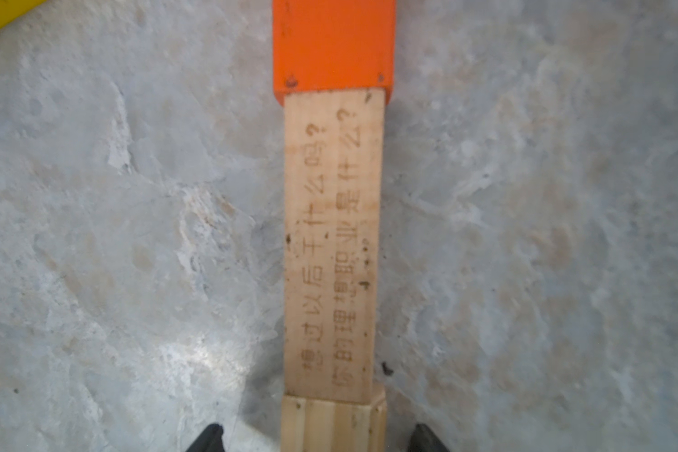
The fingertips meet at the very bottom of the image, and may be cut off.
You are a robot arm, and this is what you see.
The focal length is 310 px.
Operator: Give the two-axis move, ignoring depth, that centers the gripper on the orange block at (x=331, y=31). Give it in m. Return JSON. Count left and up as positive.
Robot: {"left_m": -0.002, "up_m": 0.102}
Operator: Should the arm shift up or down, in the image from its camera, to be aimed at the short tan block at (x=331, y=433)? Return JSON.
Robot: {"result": "up"}
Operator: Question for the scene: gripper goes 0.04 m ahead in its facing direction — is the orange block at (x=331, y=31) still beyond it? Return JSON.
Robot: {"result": false}
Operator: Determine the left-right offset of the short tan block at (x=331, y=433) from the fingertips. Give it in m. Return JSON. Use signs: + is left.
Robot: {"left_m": -0.003}
